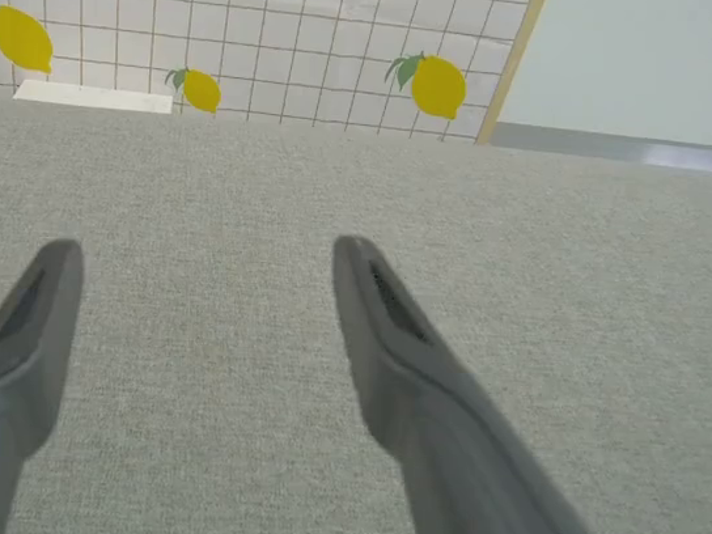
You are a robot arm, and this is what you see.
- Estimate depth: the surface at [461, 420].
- 0.098 metres.
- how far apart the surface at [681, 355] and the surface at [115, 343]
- 0.236 metres.
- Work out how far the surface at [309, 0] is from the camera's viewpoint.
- 0.851 metres.
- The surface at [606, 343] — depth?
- 0.307 metres.
